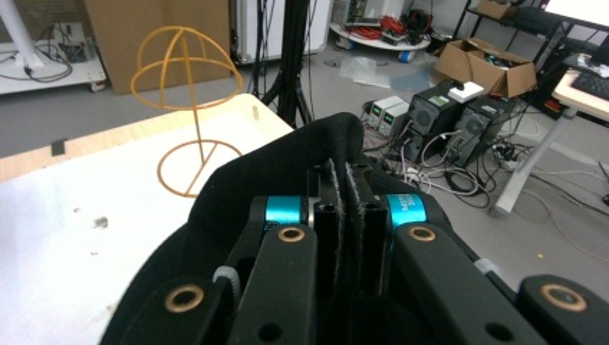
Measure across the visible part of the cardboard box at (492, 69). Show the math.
Real span ≈ 68.8 cm
Edge pixels: (445, 49), (532, 87)
Span in the image = √((532 − 445)² + (87 − 49)²) = 95 px
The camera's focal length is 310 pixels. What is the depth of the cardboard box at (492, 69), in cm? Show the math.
Depth = focal length × real span ÷ span in the image = 310 × 68.8 ÷ 95 = 224.5 cm
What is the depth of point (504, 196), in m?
1.511
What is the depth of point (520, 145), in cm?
188.8
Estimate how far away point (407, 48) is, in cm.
274.6
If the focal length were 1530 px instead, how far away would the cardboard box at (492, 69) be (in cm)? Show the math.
Depth = focal length × real span ÷ span in the image = 1530 × 68.8 ÷ 95 = 1108.0 cm
